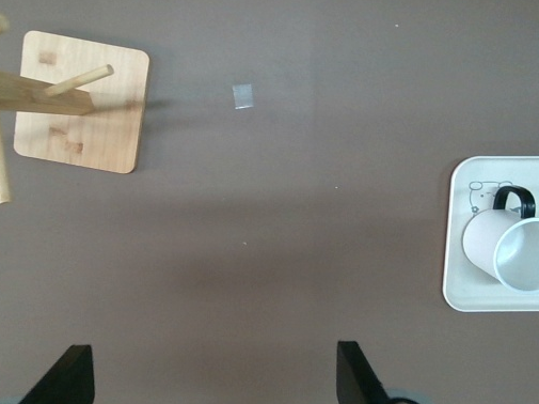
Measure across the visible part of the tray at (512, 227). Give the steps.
Physical size: about 22.0 cm
Endpoints: (512, 157), (512, 310)
Apparent size = 310 - 157 = 153 px
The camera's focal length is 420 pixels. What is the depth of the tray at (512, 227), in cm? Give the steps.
Distance from the camera = focal length * physical size / apparent size = 420 * 22.0 / 153 = 60.4 cm
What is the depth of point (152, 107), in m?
0.54
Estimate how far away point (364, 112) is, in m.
0.55
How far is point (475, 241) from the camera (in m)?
0.55
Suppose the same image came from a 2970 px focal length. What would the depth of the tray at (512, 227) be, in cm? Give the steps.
Distance from the camera = focal length * physical size / apparent size = 2970 * 22.0 / 153 = 427.1 cm
